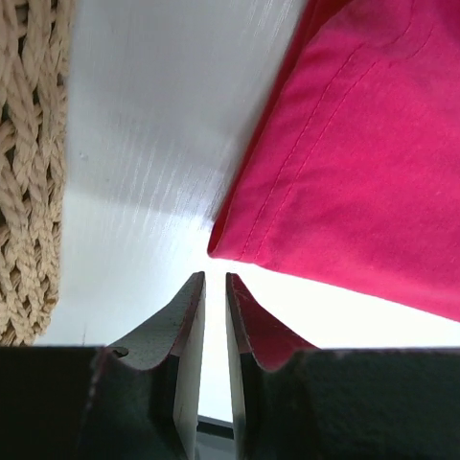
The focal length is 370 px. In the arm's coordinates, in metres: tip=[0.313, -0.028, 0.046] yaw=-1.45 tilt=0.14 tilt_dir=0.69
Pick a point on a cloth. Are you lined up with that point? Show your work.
Cloth: at (379, 186)
Going straight down, the gripper lands at: (210, 225)
Error right in the image: about 0.065 m
Error up in the image: about 0.033 m
Image right, in the arm's axes = (cos(yaw), sin(yaw)) = (cos(-1.45), sin(-1.45)) = (0.121, -0.993)
Image up, in the arm's axes = (-sin(yaw), cos(yaw)) = (0.993, 0.121)
Move = error right * image right + error up * image up = 0.065 * (0.121, -0.993) + 0.033 * (0.993, 0.121) = (0.041, -0.061) m
Target = tip + move = (0.313, -0.028) + (0.041, -0.061) = (0.354, -0.089) m
Distance to move = sqrt(0.041^2 + (-0.061)^2) = 0.073 m
Lined up (within 0.02 m)? 0.073 >= 0.02, so no
